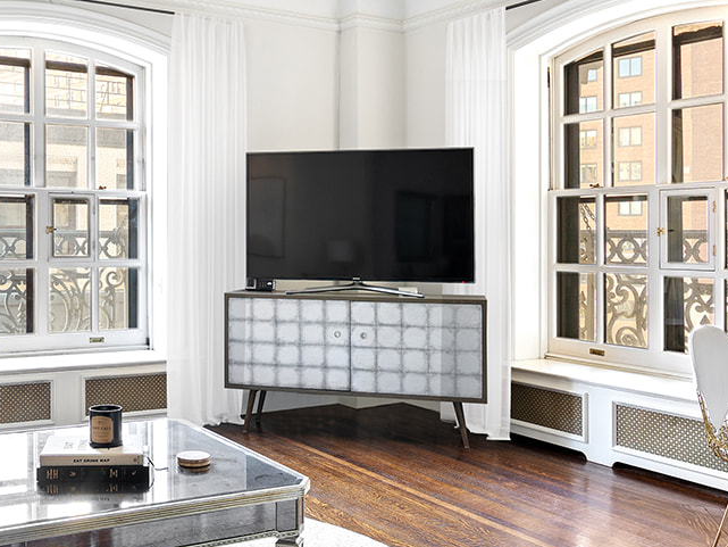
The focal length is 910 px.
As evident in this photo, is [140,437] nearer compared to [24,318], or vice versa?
[140,437]

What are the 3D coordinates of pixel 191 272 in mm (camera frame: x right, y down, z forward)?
(-1021, -10, 5206)

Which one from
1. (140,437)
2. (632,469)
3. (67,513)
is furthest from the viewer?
(632,469)

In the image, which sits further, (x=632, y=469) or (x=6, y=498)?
(x=632, y=469)

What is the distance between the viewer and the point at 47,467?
2.42 metres

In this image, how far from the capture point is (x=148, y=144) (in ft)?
17.7

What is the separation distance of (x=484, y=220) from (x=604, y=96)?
94cm

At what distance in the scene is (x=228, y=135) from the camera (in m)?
5.37

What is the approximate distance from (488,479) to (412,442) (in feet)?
2.41

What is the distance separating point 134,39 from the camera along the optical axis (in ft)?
16.6

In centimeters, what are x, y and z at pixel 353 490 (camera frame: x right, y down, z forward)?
(-7, 97, 417)

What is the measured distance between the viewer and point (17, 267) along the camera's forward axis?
4966 millimetres

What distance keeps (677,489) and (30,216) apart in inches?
142

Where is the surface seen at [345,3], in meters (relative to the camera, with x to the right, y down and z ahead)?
(-0.14, -1.74, 5.81)

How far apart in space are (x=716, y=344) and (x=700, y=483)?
1254 millimetres

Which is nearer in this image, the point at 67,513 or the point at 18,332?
the point at 67,513

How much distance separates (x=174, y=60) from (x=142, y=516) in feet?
11.6

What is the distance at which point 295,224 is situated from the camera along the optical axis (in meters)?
5.32

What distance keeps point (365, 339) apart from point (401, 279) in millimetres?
407

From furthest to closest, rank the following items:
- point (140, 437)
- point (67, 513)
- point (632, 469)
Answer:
point (632, 469), point (140, 437), point (67, 513)

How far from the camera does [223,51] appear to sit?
532cm

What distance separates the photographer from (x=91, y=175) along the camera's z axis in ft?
17.1

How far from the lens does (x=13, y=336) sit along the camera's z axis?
195 inches
